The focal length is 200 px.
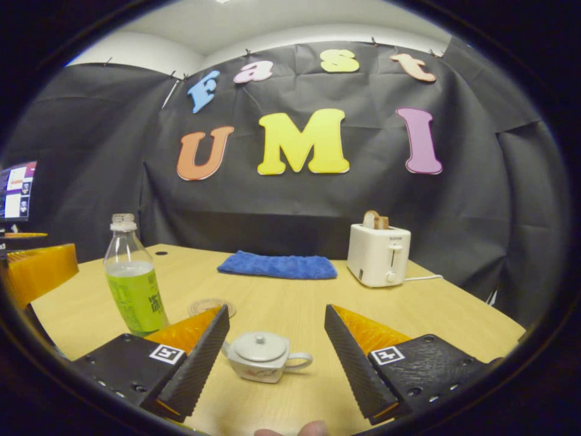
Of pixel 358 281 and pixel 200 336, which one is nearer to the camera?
pixel 200 336

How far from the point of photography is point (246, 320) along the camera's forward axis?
287 millimetres

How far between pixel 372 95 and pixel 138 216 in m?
1.39

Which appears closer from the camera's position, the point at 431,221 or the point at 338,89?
the point at 431,221

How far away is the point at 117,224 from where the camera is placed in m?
0.15

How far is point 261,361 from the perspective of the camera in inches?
5.03

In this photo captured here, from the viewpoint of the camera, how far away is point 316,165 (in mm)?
706

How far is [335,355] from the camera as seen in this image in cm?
19.4

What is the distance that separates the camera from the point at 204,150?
832mm

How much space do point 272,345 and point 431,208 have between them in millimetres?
709

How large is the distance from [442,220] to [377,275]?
0.41 meters

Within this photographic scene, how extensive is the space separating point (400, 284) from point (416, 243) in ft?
0.87

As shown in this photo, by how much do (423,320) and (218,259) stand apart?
2.193 feet

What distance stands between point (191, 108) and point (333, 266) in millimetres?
1235

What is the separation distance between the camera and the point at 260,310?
0.33 metres

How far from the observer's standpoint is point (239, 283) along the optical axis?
0.46 meters

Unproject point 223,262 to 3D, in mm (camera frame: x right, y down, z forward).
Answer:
(-215, 163, 583)

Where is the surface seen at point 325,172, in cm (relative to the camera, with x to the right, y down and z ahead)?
(13.1, -19.4, 69.7)

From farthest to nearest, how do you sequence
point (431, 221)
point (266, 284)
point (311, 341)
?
point (431, 221)
point (266, 284)
point (311, 341)

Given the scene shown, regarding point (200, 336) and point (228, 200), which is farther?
point (228, 200)

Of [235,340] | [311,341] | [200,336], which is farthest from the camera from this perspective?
[311,341]

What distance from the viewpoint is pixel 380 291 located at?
415 mm

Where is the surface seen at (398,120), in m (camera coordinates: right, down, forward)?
(0.429, -0.436, 0.578)
